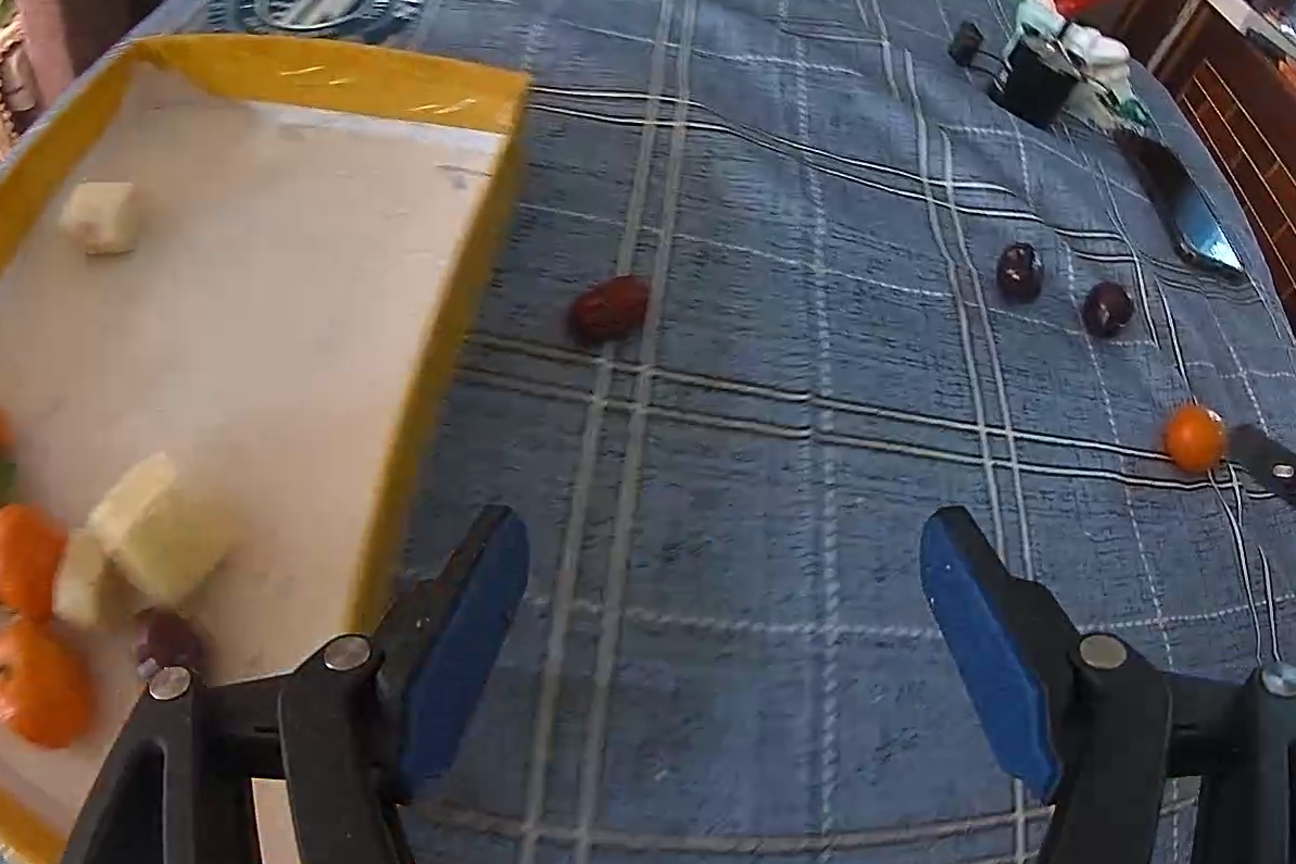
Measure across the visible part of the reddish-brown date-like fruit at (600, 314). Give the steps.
Actual size ~ 3.2 cm
Edge pixels: (564, 326), (649, 299)
Apparent size = sqrt((649 - 564)**2 + (326 - 299)**2) = 89 px
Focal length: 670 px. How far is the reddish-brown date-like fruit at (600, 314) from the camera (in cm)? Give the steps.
Depth = focal length * actual size / apparent size = 670 * 3.2 / 89 = 24.1 cm
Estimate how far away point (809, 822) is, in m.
0.15
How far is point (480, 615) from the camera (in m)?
0.09
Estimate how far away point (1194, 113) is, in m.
1.09
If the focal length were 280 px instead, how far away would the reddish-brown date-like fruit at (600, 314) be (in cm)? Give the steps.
Depth = focal length * actual size / apparent size = 280 * 3.2 / 89 = 10.1 cm
